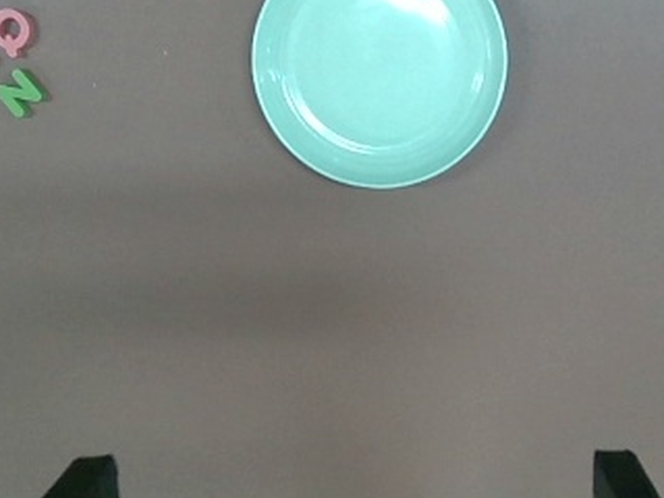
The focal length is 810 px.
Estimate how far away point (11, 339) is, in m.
0.693
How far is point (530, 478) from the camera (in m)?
0.699
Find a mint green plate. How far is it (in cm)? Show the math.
Location: (378, 38)
Edge pixels: (254, 60), (507, 60)
Size in pixels = 507 - 254 = 253 px
Physical size ≈ 19.9 cm
Depth = focal length × physical size / size in pixels = 810 × 19.9 / 253 = 63.7 cm
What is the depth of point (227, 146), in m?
0.661
